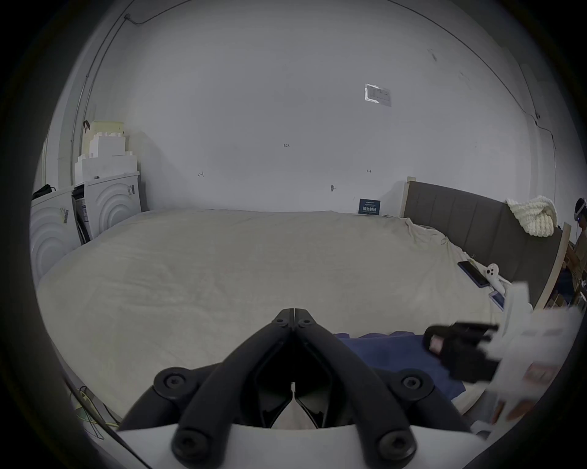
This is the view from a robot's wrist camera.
less depth (point (219, 163) vs point (266, 221)):
point (266, 221)
point (260, 150) distance from viewpoint (centimetres):
109
distance from camera to point (367, 328) (centimetres):
30
depth reading for point (443, 245) (centimetres):
65
Euclidean distance point (266, 221) to point (260, 150) (centimetres):
55
